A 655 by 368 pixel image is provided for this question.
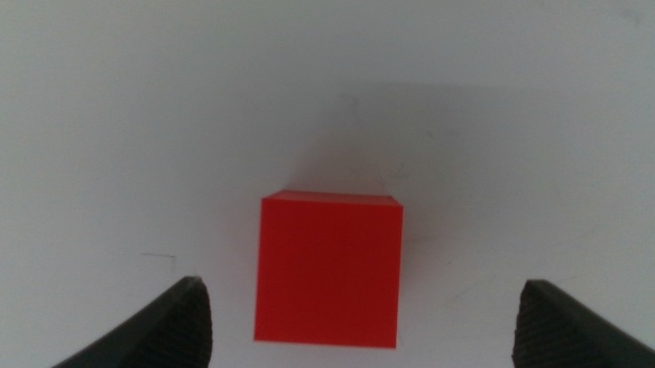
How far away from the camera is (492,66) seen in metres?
0.225

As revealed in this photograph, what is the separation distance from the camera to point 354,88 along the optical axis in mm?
227

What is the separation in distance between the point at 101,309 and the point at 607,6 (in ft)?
0.865

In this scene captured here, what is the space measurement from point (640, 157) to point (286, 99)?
0.160 metres

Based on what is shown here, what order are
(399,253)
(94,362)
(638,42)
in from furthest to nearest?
(638,42)
(399,253)
(94,362)

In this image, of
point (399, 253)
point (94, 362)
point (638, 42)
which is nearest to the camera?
point (94, 362)

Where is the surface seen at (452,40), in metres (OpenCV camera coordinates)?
(0.056, -0.064, 0.225)

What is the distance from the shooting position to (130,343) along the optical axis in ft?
0.279

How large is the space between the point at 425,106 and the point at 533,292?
5.17 inches

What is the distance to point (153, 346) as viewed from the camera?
0.288 ft

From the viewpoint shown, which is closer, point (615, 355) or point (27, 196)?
point (615, 355)

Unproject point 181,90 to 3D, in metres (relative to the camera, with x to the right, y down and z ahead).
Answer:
(-0.065, -0.042, 0.228)

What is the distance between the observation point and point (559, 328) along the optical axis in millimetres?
97

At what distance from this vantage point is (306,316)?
173 millimetres

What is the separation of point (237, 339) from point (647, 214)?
0.634 ft

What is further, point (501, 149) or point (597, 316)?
point (501, 149)

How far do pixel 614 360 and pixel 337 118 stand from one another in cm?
16.3

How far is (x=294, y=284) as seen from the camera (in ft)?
0.566

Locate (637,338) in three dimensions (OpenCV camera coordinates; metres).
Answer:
(0.140, 0.069, 0.228)

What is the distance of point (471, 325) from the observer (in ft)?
0.755

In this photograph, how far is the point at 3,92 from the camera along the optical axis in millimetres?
230

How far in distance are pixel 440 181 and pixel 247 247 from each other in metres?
0.092

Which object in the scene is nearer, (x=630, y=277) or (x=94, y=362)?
(x=94, y=362)
